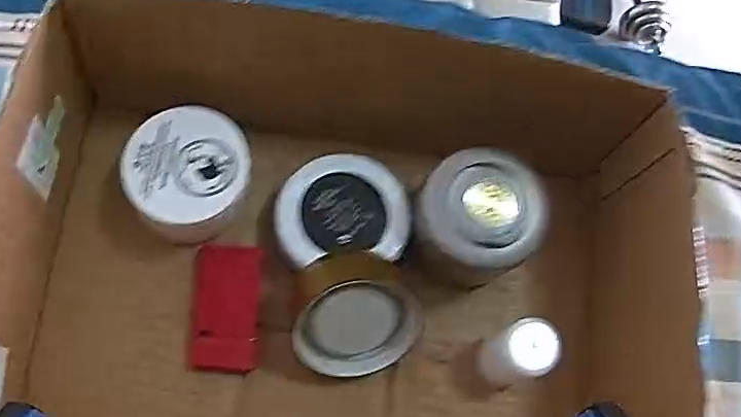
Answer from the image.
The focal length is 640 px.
[request] If the small white bottle at (518, 351) and the white jar at (186, 173) traded places, would the small white bottle at (518, 351) end up to the left or right of the white jar at (186, 173)?
[reply] Left.
[request] After rotating this photo by 180 degrees, is the small white bottle at (518, 351) to the right or left of the white jar at (186, 173)?
[reply] Left.
